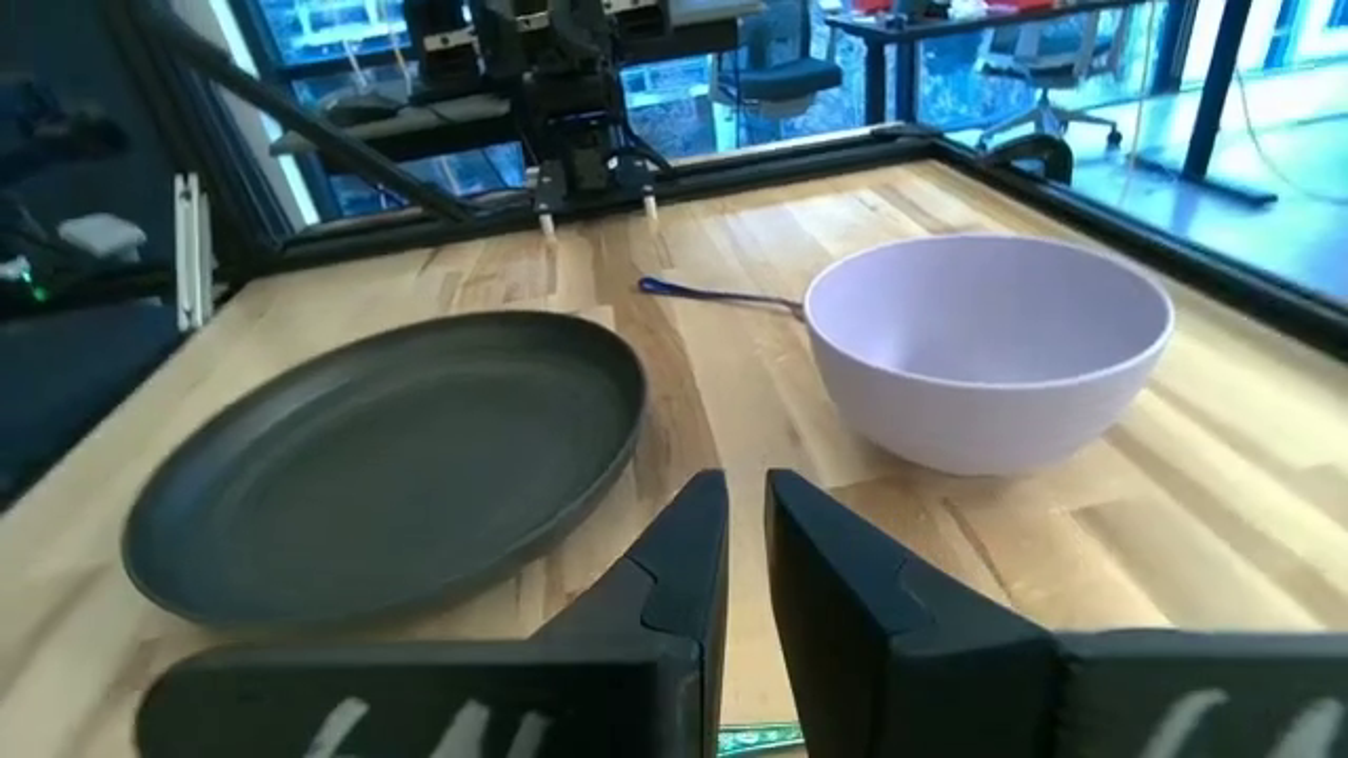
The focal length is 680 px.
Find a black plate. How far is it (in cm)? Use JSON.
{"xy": [390, 476], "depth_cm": 35.5}
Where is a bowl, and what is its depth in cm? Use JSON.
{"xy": [990, 337], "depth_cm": 35.8}
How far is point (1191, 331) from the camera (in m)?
0.392
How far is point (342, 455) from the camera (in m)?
0.376
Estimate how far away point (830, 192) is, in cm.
68.7
